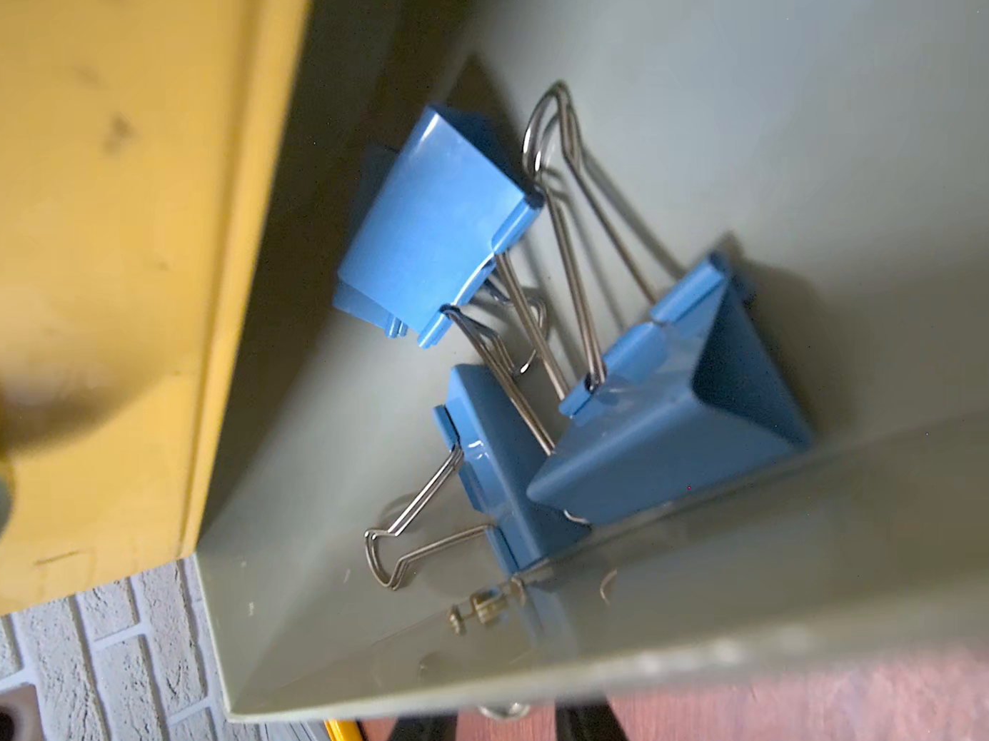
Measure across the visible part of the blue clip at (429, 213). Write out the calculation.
Actual size ≈ 2.9 cm
Edge pixels: (385, 179), (492, 263)
Size in the image = √((492 - 385)² + (263 - 179)²) = 136 px
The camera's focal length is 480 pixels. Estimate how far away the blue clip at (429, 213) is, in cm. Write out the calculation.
Distance = focal length · actual size / size in the image = 480 · 2.9 / 136 = 10.2 cm
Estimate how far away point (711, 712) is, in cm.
13.3
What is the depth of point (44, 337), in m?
0.060
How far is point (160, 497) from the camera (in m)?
0.114
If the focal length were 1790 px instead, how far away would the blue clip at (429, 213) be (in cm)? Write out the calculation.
Distance = focal length · actual size / size in the image = 1790 · 2.9 / 136 = 38.2 cm
